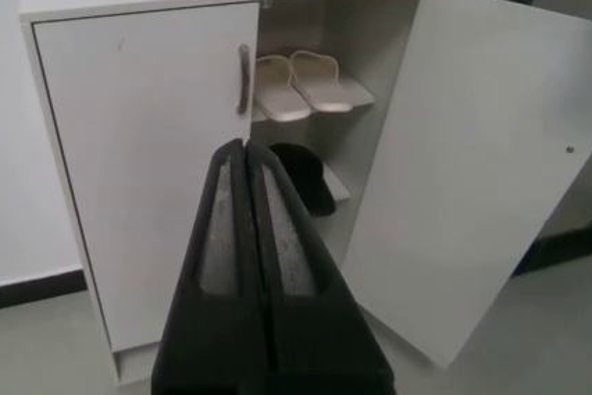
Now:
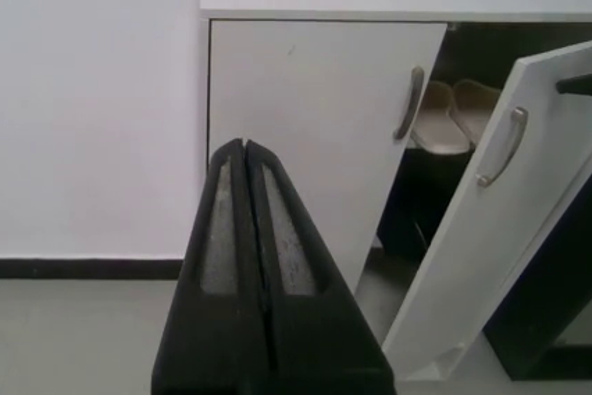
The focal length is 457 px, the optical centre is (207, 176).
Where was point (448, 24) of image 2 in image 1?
[259, 2]
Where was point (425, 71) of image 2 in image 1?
[250, 48]
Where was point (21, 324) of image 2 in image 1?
out of view
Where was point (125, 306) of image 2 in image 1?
[27, 330]
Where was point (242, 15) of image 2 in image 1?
[62, 16]
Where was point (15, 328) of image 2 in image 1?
out of view
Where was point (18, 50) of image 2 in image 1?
out of view
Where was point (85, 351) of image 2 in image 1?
out of view
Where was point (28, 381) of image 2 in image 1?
out of view
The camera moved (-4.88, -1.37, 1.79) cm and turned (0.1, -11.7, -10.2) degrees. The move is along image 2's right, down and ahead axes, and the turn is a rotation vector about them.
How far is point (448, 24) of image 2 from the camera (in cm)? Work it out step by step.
Same point in image 1: (259, 2)
Lens distortion: small
With the camera's turn undone = (259, 2) rotated by (-0.1, 11.7, 10.2) degrees = (389, 15)
Disparity in x = 389 − 448 = -59 px
Pixels from centre = 389 − 207 = 182 px
Depth = (focal length × move right − pixels from centre × move ahead) ÷ disparity = (457 × (-4.88) − 182 × 1.79) ÷ (-59) = (-2230.16 − 325.78) ÷ (-59) = -2555.94 ÷ (-59) = 43.3 cm
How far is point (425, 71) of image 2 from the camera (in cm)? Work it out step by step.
Same point in image 1: (250, 48)
Lens distortion: small
With the camera's turn undone = (250, 48) rotated by (-0.1, 11.7, 10.2) degrees = (370, 62)
Disparity in x = 370 − 425 = -55 px
Pixels from centre = 370 − 207 = 163 px
Depth = (focal length × move right − pixels from centre × move ahead) ÷ disparity = (457 × (-4.88) − 163 × 1.79) ÷ (-55) = (-2230.16 − 291.77) ÷ (-55) = -2521.93 ÷ (-55) = 45.9 cm
